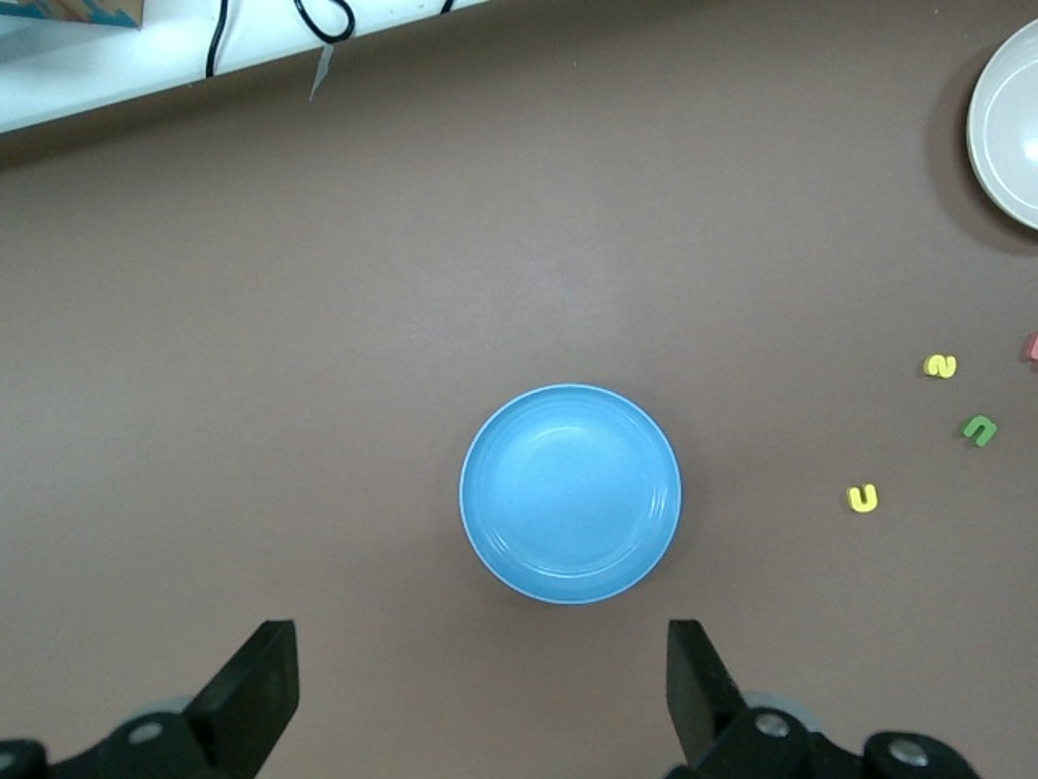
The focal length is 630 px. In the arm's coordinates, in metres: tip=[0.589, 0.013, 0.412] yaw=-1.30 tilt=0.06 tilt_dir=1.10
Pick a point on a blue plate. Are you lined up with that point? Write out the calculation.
Blue plate: pixel (571, 479)
Spot straight below the gripper: (532, 442)
Error right in the picture ≈ 0.034 m
Error up in the picture ≈ -0.035 m
Picture right, in the arm's axes = (cos(yaw), sin(yaw)) = (cos(-1.30), sin(-1.30)) = (0.267, -0.964)
Picture up, in the arm's axes = (-sin(yaw), cos(yaw)) = (0.964, 0.267)
Move = error right × picture right + error up × picture up = 0.034 × (0.267, -0.964) + (-0.035) × (0.964, 0.267) = (-0.025, -0.042) m
Goal = tip + move = (0.589, 0.013) + (-0.025, -0.042) = (0.564, -0.029) m
Distance to move = √((-0.025)² + (-0.042)²) = 0.049 m
Lined up (within 0.02 m)? 0.049 ≥ 0.02, so no
